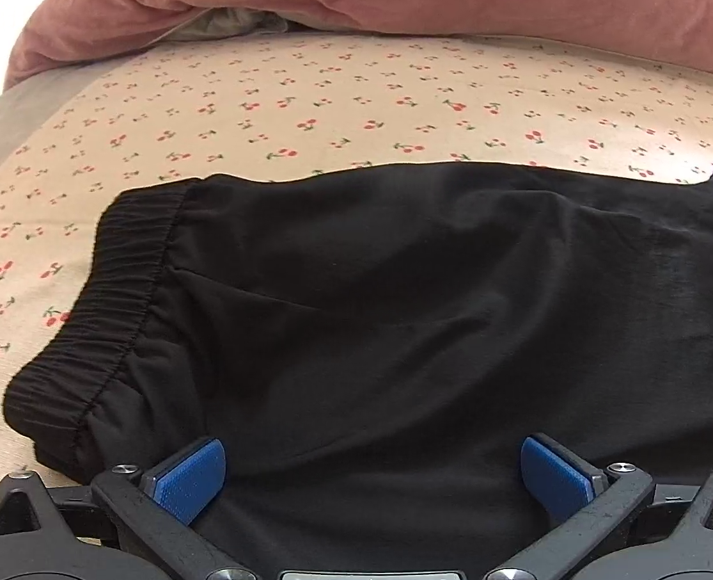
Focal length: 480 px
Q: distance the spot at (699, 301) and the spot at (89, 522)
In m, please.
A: about 0.231 meters
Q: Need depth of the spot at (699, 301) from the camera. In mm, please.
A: about 172 millimeters
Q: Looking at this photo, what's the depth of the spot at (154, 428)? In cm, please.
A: about 14.3 centimeters
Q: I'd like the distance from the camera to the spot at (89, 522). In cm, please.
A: about 7.9 centimeters
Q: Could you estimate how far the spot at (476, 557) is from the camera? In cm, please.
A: about 11.9 centimeters
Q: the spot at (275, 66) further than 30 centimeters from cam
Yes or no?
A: yes
